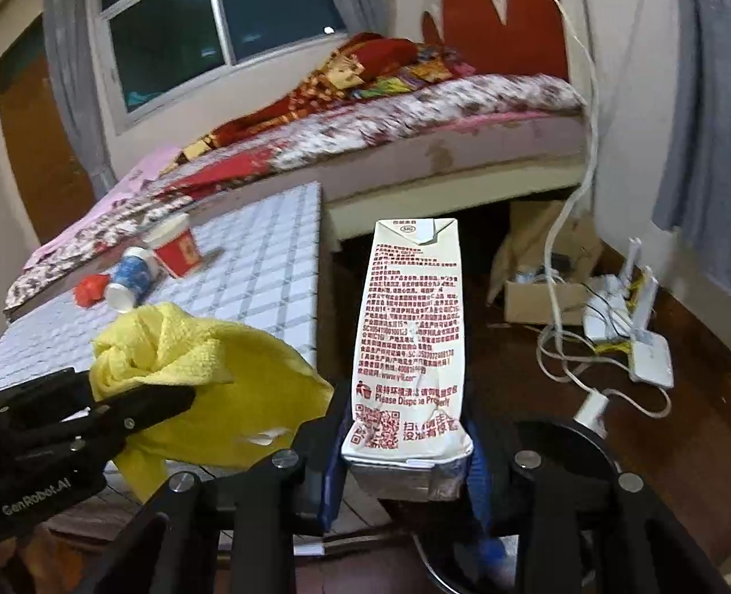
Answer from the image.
Prompt: In this picture, how far from the camera is the surface at (217, 113), in m?
Response: 1.817 meters

Prompt: How far from the surface at (458, 343) is the surface at (256, 504), in m?
Response: 0.072 meters

Prompt: The surface at (156, 127) — depth, in m?
Response: 1.776 meters

Prompt: How far is the surface at (451, 6) from me, looking through this camera, in m?
Response: 1.134 meters

